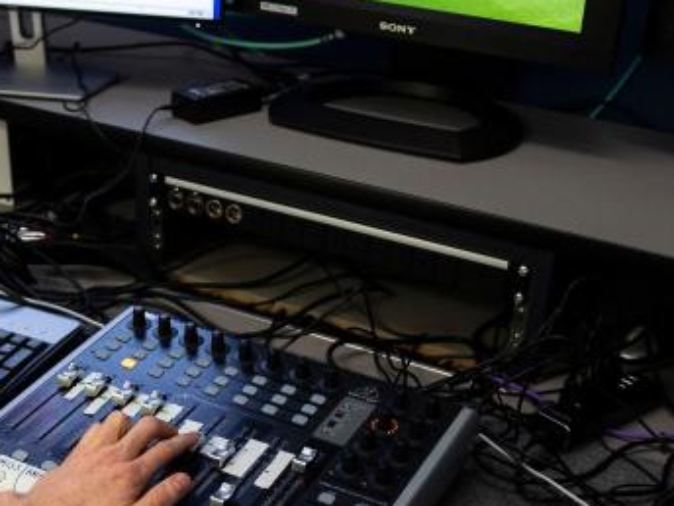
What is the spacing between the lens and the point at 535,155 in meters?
1.48

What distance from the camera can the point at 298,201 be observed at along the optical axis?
4.61 feet

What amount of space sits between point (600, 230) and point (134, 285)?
1.92ft

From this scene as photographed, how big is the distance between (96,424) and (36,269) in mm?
464

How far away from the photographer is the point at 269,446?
1.12 m

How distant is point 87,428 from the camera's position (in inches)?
45.1

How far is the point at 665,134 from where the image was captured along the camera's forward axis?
1.59 metres

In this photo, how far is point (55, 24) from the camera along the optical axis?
1969 millimetres

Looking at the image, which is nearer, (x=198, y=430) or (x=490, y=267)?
(x=198, y=430)

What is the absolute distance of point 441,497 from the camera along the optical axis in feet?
3.75

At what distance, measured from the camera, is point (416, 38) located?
1.53 meters

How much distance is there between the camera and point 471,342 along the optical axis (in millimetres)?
1440

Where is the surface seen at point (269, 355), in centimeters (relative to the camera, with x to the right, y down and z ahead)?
(-7, 11, 125)

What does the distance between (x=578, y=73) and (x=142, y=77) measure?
0.61 meters

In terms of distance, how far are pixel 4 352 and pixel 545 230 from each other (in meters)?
0.59

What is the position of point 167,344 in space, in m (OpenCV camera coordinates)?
(-0.18, 0.10, 1.28)

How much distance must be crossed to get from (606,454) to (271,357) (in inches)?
14.2

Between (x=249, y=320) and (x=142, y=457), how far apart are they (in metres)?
0.41

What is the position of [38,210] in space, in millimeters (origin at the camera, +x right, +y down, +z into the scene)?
(-412, -57, 1652)
